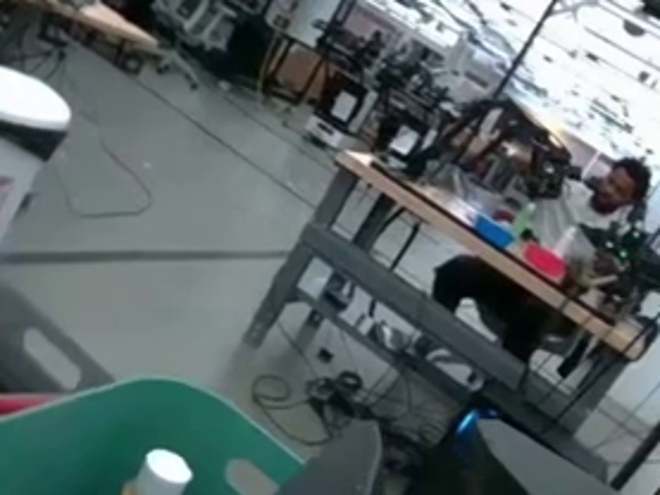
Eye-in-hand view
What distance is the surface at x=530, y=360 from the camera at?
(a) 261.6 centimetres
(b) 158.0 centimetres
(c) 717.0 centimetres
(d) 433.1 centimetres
a
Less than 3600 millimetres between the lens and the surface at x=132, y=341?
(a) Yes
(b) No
a
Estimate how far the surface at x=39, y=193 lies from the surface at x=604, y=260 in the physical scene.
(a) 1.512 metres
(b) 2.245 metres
b
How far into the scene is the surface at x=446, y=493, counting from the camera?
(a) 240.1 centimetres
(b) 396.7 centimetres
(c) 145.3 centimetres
a
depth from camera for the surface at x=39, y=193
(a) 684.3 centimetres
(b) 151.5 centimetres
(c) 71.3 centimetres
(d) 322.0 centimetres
d
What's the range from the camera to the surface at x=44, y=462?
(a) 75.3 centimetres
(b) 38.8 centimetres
b
